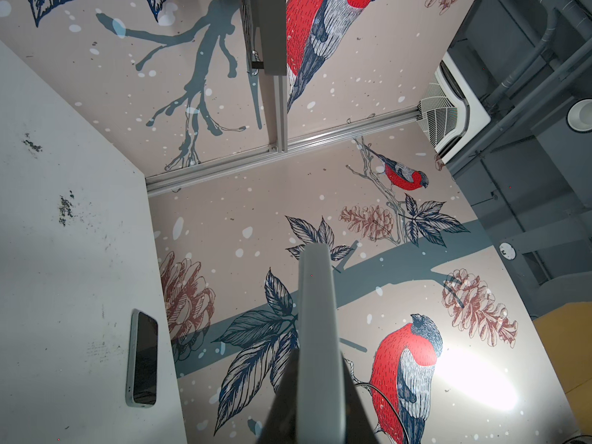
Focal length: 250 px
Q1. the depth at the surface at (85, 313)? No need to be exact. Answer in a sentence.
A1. The camera sees the surface at (85, 313) at a depth of 16 in.

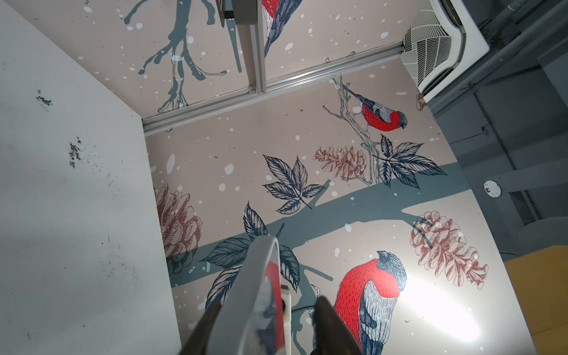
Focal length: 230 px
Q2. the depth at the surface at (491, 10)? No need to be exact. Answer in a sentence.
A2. The camera sees the surface at (491, 10) at a depth of 72 in.

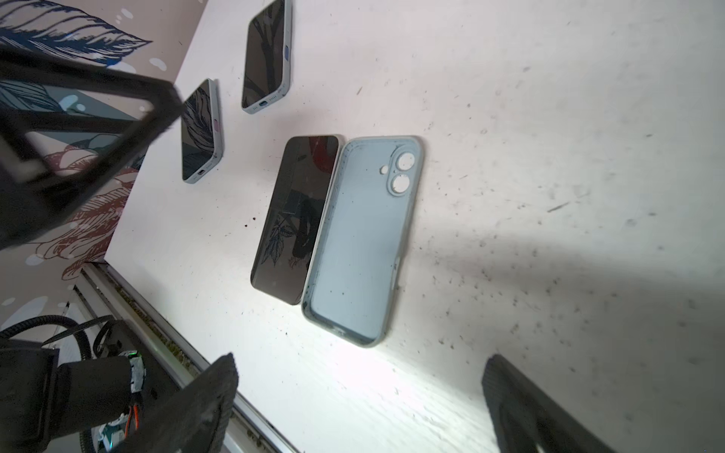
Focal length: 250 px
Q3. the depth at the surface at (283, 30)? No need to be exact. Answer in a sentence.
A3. The camera sees the surface at (283, 30) at a depth of 12 in.

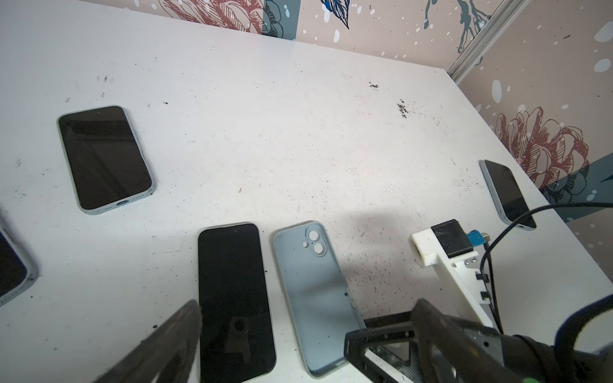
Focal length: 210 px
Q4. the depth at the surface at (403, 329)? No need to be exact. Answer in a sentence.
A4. The camera sees the surface at (403, 329) at a depth of 6 in.

